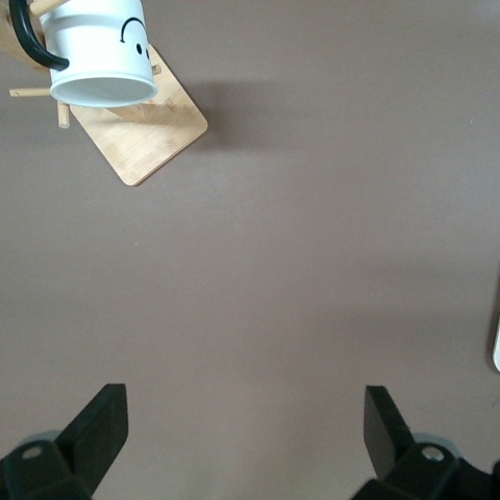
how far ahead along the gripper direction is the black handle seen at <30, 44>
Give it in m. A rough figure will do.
0.16m
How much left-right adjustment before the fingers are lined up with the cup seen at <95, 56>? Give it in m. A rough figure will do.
0.13m to the left
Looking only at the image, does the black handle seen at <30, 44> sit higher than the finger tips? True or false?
True
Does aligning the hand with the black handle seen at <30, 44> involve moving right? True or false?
False
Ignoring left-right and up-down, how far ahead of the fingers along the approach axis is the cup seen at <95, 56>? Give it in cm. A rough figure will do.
18cm
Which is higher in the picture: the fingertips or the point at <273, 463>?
The fingertips
